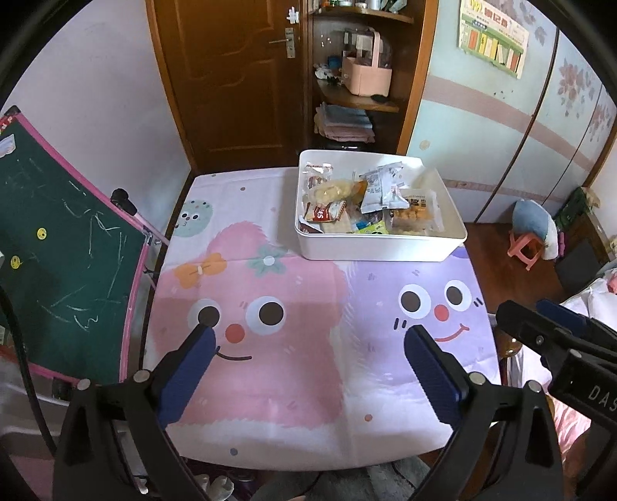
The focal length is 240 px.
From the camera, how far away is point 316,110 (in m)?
1.232

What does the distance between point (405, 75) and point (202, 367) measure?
1.015m

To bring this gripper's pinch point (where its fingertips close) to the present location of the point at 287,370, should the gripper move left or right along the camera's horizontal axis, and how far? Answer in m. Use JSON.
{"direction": "left", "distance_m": 0.029}

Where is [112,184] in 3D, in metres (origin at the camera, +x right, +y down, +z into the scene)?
(-0.848, -0.333, 0.734)

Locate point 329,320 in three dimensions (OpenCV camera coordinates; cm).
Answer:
(3.6, 9.6, 37.5)

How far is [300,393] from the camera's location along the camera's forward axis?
12.35 inches

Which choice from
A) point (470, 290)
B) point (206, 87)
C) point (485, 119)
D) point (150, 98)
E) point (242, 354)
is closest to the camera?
point (242, 354)

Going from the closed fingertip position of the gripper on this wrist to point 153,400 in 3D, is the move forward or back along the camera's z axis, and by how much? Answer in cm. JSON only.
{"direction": "back", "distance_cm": 7.2}

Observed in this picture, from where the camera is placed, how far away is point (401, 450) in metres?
0.255

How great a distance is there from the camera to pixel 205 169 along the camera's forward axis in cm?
156.0

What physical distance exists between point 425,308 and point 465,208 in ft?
4.056

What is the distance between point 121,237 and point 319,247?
573mm

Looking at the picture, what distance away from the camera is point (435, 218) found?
391 millimetres

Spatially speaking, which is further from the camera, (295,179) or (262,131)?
(262,131)

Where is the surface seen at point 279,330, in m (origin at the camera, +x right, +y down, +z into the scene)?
(-0.044, 0.111, 0.367)

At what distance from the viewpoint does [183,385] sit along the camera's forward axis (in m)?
0.075

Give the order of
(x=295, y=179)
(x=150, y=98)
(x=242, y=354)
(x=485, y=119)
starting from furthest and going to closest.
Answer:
(x=150, y=98)
(x=485, y=119)
(x=295, y=179)
(x=242, y=354)

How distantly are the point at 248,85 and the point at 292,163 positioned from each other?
64.4 cm

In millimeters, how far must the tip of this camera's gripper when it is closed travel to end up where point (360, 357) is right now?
254

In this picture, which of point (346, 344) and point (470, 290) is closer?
point (346, 344)

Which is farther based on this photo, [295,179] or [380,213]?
[295,179]

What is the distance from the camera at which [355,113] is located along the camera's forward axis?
44.20 inches

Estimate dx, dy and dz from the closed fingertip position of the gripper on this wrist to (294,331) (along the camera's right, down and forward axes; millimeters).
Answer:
(-19, 77, 236)

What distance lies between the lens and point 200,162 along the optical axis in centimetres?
151.0

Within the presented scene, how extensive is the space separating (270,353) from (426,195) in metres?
0.409

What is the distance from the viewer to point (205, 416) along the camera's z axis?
0.946ft

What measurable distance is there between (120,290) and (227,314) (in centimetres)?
39.3
